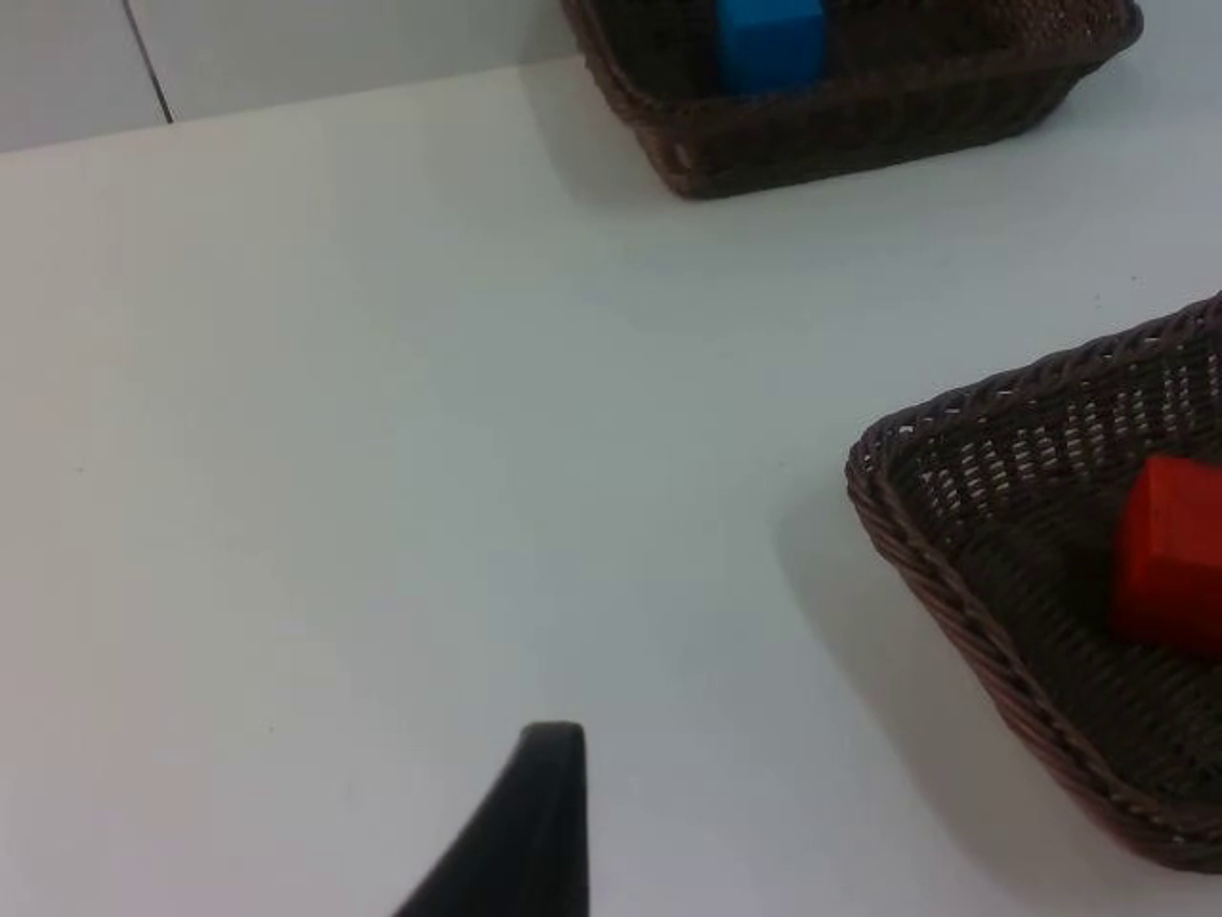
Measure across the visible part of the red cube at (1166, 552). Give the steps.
Real size ≈ 6.9 cm
Opposite edges: (1166, 457), (1166, 644)
Size in the image = 644 − 457 = 187 px
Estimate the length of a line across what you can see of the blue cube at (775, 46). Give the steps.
Real size ≈ 5.7 cm
Opposite edges: (718, 46), (823, 46)
Size in the image = 823 − 718 = 105 px
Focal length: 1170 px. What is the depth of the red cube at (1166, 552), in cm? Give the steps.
Distance from the camera = focal length × real size ÷ size in the image = 1170 × 6.9 ÷ 187 = 43.2 cm
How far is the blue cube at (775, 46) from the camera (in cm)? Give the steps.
Distance from the camera = focal length × real size ÷ size in the image = 1170 × 5.7 ÷ 105 = 63.5 cm
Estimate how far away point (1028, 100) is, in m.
0.641
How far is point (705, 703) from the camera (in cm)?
44.8
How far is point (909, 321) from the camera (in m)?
0.581
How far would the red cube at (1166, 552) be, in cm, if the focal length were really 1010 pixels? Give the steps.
Distance from the camera = focal length × real size ÷ size in the image = 1010 × 6.9 ÷ 187 = 37.3 cm
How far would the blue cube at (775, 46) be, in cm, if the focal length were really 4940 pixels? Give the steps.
Distance from the camera = focal length × real size ÷ size in the image = 4940 × 5.7 ÷ 105 = 268.2 cm
